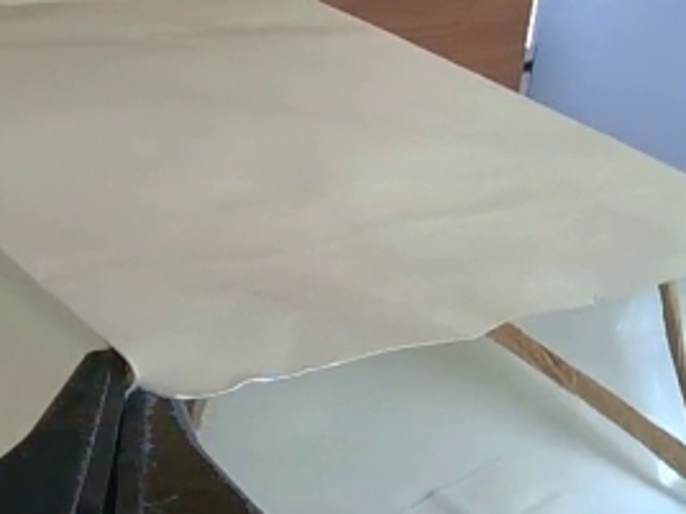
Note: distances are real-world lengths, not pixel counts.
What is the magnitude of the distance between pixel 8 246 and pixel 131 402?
62 mm

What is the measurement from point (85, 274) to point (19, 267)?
1.2cm

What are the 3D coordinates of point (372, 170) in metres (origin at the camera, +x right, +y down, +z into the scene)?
(0.006, -0.020, 0.227)

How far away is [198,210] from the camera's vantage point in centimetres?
19.2

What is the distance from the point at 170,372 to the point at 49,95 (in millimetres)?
122

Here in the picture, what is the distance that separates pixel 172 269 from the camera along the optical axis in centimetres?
17.0

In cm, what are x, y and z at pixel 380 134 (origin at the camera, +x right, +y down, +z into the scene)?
(0.8, -3.0, 25.0)

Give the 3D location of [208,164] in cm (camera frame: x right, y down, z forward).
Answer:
(-2.9, -2.0, 21.4)

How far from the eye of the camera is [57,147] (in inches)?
8.34

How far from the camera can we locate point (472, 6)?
634 millimetres

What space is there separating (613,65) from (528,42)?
0.207 feet

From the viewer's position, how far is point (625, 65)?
0.73m

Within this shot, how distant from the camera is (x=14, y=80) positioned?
0.24 meters

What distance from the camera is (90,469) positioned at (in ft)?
0.32

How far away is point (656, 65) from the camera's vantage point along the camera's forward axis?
0.71 m

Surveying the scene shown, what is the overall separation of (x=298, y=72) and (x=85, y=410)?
185mm

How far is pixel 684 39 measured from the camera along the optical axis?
0.70 m
